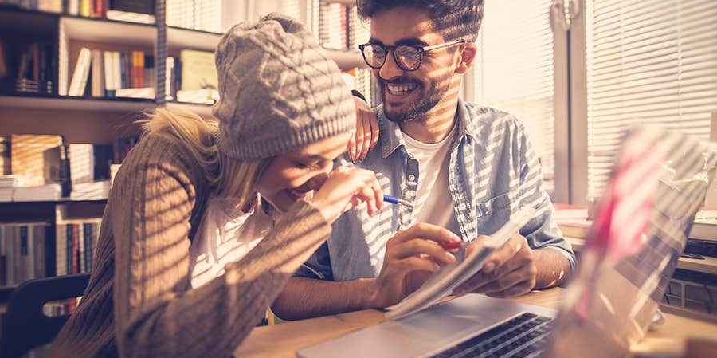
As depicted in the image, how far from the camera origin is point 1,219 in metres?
2.08

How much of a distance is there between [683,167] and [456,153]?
2.64ft

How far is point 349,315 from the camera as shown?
2.67 feet

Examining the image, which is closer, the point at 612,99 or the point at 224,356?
the point at 224,356

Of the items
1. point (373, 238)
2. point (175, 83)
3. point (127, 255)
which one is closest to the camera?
point (127, 255)

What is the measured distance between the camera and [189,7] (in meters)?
2.23

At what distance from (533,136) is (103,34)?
2.22 meters

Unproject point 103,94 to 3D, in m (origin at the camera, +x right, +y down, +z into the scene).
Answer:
(-1.25, -0.41, 2.21)

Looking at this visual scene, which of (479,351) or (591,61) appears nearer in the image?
(479,351)

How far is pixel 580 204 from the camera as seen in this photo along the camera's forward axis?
2036 mm

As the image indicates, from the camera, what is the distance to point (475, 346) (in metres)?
0.59

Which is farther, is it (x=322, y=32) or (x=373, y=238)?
(x=322, y=32)

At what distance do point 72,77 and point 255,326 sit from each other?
204 centimetres

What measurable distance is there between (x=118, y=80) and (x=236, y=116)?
169cm

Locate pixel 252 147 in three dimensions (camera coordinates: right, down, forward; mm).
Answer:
(-206, -62, 874)

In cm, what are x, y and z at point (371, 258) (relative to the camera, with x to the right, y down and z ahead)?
(4, 21, 120)

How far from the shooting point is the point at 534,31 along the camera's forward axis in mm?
2276

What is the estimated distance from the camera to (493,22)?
8.39 feet

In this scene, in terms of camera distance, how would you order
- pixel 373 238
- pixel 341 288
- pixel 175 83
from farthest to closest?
pixel 175 83 → pixel 373 238 → pixel 341 288

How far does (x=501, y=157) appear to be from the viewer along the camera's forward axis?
135cm

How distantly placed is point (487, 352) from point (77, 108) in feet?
8.03

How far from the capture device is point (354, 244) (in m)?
1.20

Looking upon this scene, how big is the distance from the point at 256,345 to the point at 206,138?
0.53 meters
